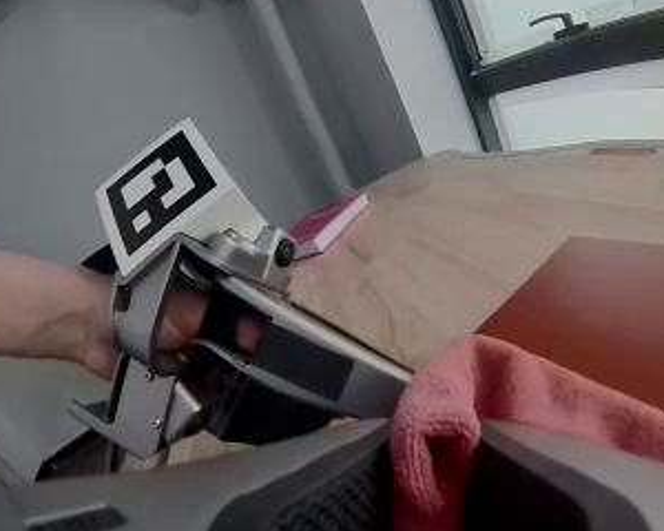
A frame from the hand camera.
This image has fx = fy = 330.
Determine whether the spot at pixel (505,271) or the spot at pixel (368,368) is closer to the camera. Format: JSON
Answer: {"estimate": "spot at pixel (368,368)"}
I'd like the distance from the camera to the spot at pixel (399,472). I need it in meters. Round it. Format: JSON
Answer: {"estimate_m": 0.08}
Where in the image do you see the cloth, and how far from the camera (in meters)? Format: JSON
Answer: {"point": [434, 467], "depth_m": 0.08}
